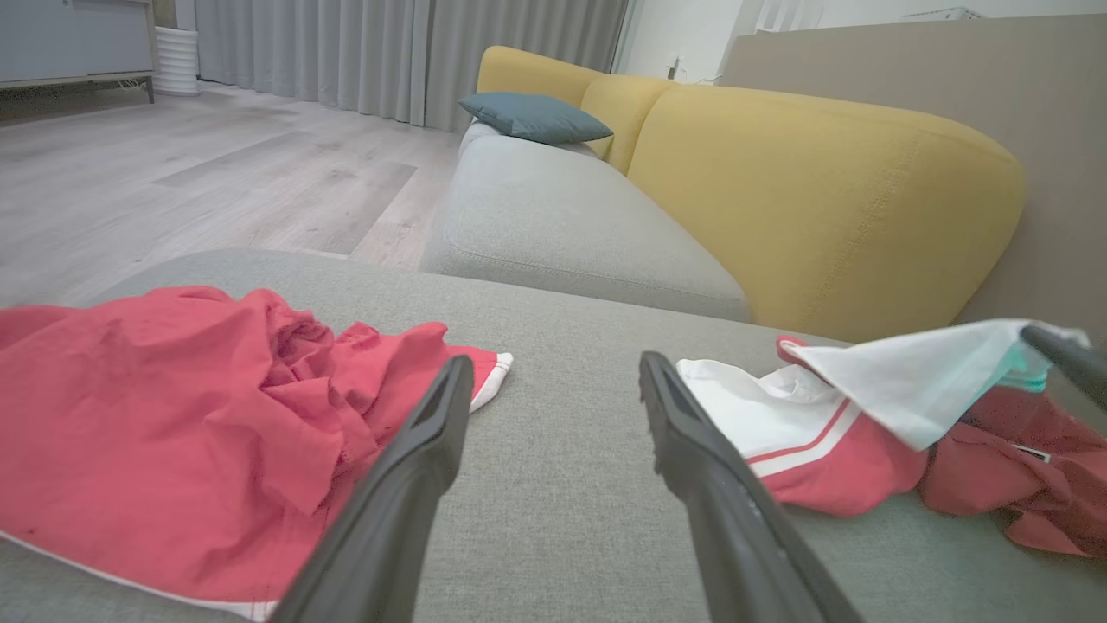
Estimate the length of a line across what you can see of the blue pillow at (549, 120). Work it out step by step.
Real size ≈ 64.7 cm
Edge pixels: (458, 101), (612, 133)
Apparent size = sqrt((612 - 458)^2 + (133 - 101)^2) = 157 px
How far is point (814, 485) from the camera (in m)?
0.256
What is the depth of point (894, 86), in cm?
90.9
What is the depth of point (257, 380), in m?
0.186
